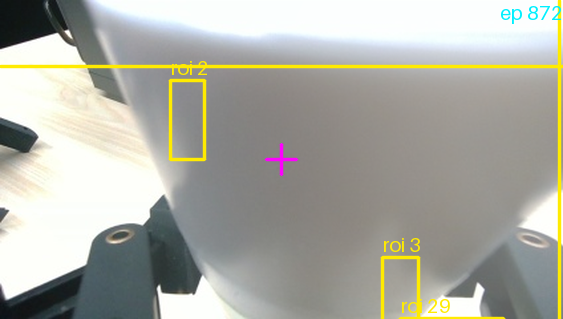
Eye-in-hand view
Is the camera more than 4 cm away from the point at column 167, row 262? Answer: yes
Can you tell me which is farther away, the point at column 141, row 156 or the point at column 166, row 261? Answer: the point at column 141, row 156
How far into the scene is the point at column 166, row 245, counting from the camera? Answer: roughly 7.7 cm
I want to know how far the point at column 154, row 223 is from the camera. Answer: roughly 7.8 cm
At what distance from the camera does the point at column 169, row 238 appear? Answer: roughly 7.7 cm
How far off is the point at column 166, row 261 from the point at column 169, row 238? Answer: roughly 0.6 cm
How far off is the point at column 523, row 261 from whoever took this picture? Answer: roughly 6.2 cm
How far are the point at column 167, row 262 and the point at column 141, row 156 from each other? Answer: roughly 23.8 cm
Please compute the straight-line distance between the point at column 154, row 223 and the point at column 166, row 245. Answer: roughly 0.7 cm
